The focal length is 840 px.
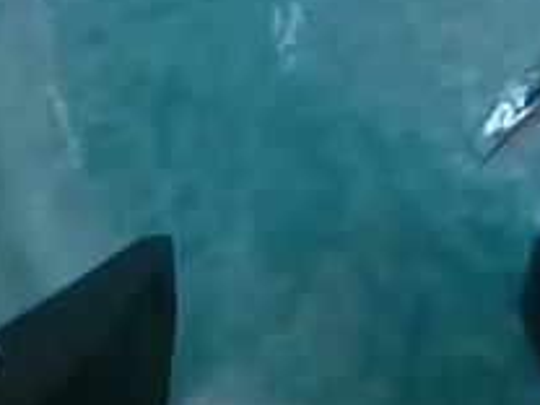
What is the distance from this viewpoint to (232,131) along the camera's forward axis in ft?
0.394

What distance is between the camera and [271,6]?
121 mm

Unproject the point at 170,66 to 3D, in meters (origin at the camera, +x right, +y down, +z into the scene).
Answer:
(-0.015, -0.020, 0.122)

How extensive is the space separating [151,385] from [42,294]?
0.106ft

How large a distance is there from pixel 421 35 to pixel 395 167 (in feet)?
0.063

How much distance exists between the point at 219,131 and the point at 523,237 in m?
0.044

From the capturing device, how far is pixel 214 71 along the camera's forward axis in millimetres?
121

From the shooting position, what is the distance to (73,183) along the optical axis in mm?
122

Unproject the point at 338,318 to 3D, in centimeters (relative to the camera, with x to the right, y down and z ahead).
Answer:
(0.9, 1.5, 11.5)

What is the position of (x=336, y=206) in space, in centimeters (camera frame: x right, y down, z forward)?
(0.9, 0.0, 11.7)

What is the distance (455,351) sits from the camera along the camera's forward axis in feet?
0.370

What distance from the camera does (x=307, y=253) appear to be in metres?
0.117

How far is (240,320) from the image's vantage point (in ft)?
0.382

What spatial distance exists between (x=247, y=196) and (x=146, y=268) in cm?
2.8

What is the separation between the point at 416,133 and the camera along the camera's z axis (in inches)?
4.56

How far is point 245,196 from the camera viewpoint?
0.119 meters
